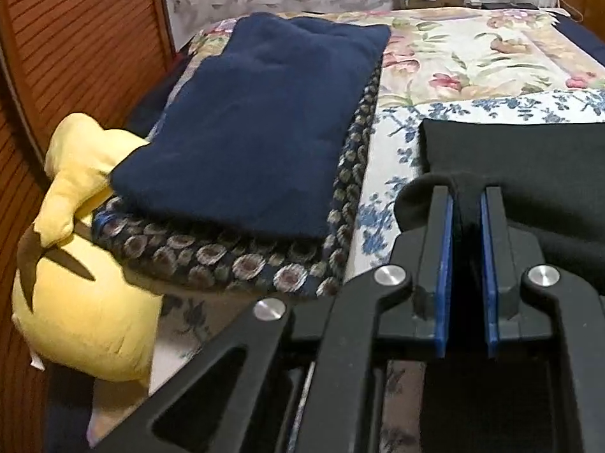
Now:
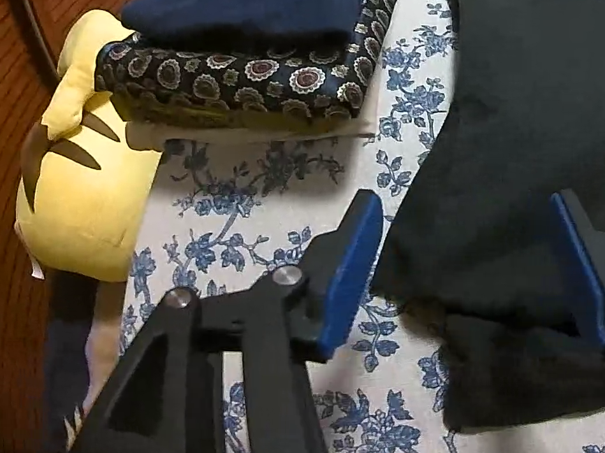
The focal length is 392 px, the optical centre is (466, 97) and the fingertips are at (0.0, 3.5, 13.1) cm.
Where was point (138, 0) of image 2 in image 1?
[126, 164]
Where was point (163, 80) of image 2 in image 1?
[160, 264]
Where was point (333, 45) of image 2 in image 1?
[310, 242]
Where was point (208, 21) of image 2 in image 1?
[194, 212]
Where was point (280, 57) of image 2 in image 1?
[264, 250]
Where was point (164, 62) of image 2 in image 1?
[160, 250]
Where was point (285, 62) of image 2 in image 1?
[269, 259]
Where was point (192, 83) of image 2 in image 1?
[187, 272]
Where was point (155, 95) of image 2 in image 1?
[152, 270]
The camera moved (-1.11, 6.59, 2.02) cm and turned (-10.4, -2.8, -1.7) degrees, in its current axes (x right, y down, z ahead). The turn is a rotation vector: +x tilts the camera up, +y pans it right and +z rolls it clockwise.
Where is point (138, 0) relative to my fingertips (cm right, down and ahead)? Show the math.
Same point in image 1: (126, 164)
Lens distortion: too large to triangulate
Depth: about 17.3 cm
Right of the camera: about -20.3 cm
Down from the camera: about -6.0 cm
Offset = (right, down, depth) - fingertips = (-20.3, -6.0, 17.3) - (0.0, 3.5, 13.1) = (-20.3, -9.5, 4.2) cm
Would the fingertips close on that exact spot? no
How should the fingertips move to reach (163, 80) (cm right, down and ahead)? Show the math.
Same point in image 1: (160, 264)
Lens distortion: too large to triangulate
Depth: about 15.2 cm
Right of the camera: about -15.1 cm
Down from the camera: about -0.8 cm
Offset = (right, down, depth) - fingertips = (-15.1, -0.8, 15.2) - (0.0, 3.5, 13.1) = (-15.1, -4.3, 2.1) cm
Would the fingertips close on that exact spot? no
